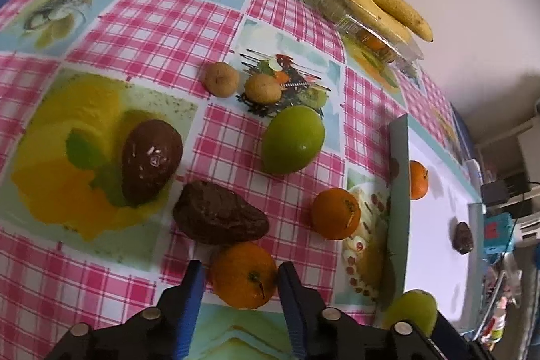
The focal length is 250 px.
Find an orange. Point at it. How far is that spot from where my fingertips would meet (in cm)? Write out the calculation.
Where the fingertips would meet: at (237, 266), depth ≈ 13.1 cm
Orange: at (244, 270), depth ≈ 11.5 cm
Forward = object depth − fingertip depth = 11.5 − 13.1 = -1.6 cm
Right of the fingertips ≈ 0.3 cm
Down from the fingertips ≈ -0.2 cm
Distance = √(forward² + right² + down²) = √((-1.6)² + 0.3² + (-0.2)²) = 1.6 cm
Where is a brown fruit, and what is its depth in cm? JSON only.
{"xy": [222, 77], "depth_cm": 15.1}
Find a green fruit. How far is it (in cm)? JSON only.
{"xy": [293, 138], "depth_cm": 14.4}
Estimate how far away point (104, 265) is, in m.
0.118
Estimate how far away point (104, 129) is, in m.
0.133
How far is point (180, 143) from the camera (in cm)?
12.4
